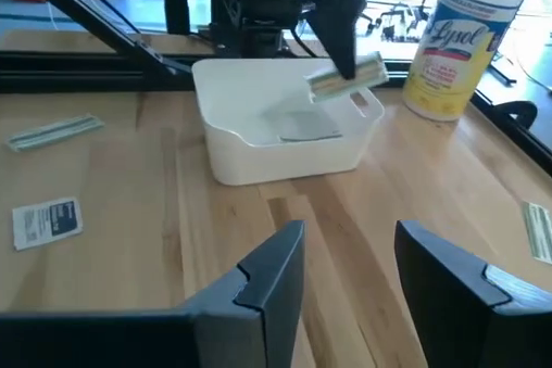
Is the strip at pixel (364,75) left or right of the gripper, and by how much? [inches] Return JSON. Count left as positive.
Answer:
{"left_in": -1.3}
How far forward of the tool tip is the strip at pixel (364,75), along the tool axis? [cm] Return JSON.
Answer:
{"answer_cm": 27.6}
